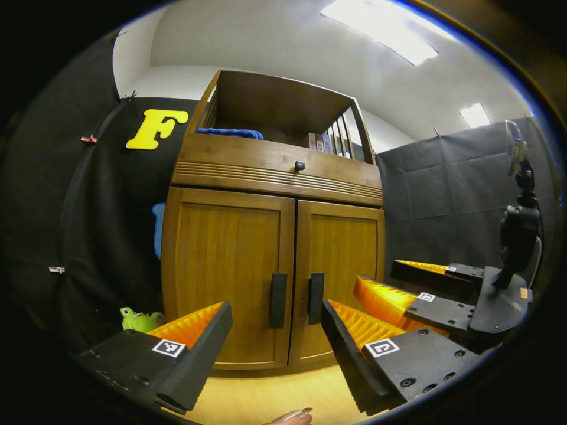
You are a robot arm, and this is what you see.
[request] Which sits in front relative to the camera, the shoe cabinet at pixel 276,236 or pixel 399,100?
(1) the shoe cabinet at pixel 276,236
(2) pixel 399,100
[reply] (1)
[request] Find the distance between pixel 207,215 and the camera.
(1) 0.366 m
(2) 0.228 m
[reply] (1)
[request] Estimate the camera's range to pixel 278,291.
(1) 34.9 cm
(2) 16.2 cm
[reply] (1)
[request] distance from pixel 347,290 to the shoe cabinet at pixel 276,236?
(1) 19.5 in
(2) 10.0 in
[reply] (2)
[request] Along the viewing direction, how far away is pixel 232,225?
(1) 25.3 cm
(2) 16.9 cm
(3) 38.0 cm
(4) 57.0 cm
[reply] (3)
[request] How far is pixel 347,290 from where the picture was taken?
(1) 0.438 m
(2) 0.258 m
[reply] (1)
